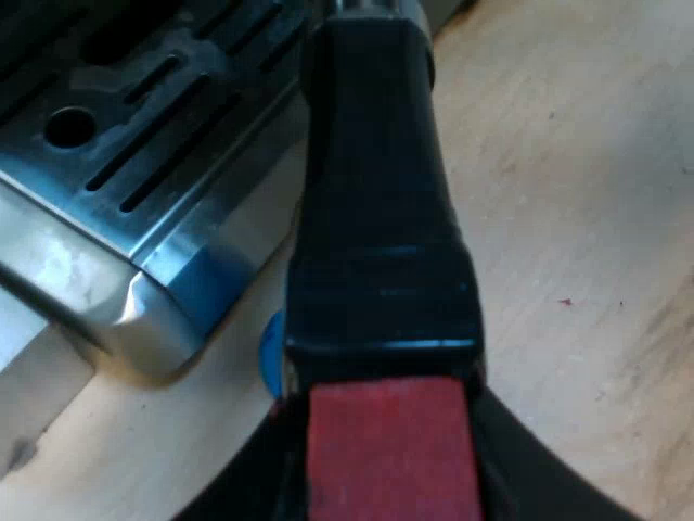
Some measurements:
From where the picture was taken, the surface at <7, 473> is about 0.242 metres away.
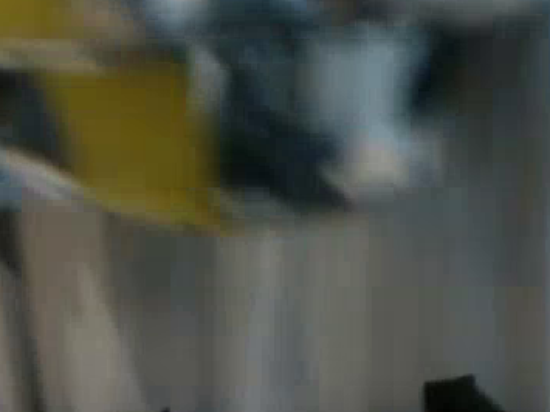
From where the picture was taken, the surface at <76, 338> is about 0.199 metres away.
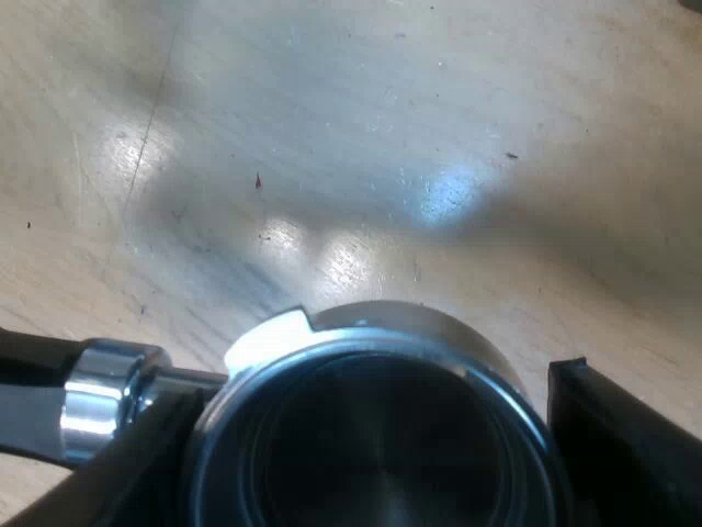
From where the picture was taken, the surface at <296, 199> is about 0.277 metres away.
